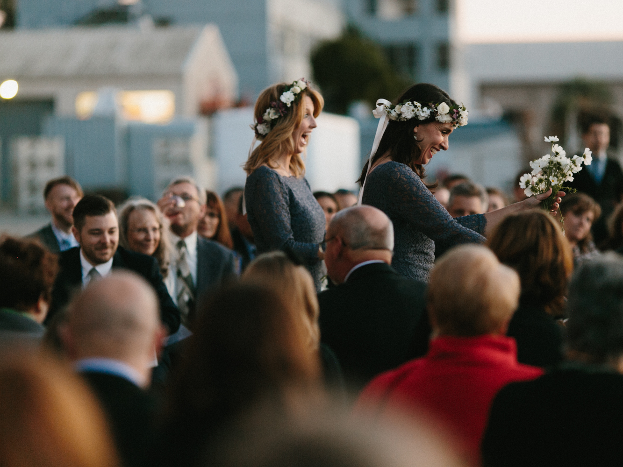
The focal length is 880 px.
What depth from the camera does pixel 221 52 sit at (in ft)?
102

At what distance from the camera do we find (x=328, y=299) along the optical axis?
138 inches

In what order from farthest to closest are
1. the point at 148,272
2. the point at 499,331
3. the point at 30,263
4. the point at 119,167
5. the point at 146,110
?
1. the point at 146,110
2. the point at 119,167
3. the point at 148,272
4. the point at 30,263
5. the point at 499,331

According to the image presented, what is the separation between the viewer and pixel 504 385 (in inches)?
97.6

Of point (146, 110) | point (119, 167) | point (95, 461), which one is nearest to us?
point (95, 461)

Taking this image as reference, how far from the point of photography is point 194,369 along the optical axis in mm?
2031

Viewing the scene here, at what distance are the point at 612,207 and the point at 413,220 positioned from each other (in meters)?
5.27

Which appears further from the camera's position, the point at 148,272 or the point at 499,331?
the point at 148,272

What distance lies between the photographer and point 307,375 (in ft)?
6.76

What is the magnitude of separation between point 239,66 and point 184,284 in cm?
3145

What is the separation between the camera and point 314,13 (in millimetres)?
41627

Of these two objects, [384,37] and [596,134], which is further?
[384,37]

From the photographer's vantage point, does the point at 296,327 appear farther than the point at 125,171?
No

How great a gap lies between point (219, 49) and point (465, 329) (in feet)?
95.5

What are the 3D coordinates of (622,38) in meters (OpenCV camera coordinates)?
(23.93, -15.03, 67.29)

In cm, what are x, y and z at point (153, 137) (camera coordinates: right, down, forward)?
(-391, -239, 2179)

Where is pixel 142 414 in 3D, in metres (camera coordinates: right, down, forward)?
(-0.44, 0.47, 2.31)

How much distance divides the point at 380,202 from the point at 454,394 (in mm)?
1754

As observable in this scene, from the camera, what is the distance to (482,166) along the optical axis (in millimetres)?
47904

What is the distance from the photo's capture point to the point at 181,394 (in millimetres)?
2042

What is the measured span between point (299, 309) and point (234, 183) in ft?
51.1

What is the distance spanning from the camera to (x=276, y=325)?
2.02 m

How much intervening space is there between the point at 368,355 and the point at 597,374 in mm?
1185
